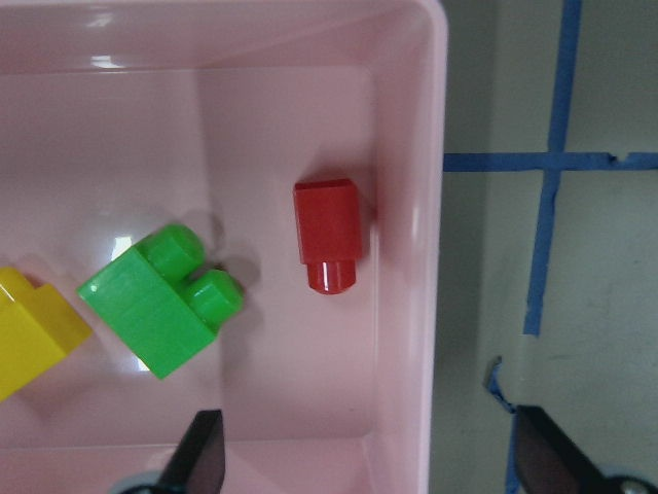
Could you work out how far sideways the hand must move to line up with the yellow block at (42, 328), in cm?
16.0 left
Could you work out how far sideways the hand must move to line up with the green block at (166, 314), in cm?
9.6 left
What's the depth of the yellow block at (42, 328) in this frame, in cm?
24.5
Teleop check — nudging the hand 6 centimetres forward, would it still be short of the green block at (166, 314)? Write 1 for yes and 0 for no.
1
